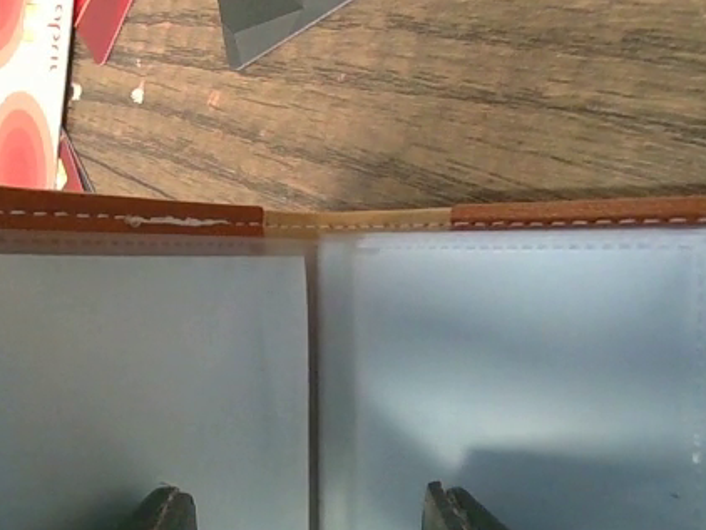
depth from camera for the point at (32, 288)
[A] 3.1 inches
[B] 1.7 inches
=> A
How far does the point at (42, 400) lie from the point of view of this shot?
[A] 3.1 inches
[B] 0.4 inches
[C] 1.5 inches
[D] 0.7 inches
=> A
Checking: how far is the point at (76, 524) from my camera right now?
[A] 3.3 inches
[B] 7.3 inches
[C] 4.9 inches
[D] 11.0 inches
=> A
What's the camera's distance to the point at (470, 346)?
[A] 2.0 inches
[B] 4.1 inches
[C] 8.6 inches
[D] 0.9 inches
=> B
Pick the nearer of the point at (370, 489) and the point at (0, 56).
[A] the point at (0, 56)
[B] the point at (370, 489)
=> B
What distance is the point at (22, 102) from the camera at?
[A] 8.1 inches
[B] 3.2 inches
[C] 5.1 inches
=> A
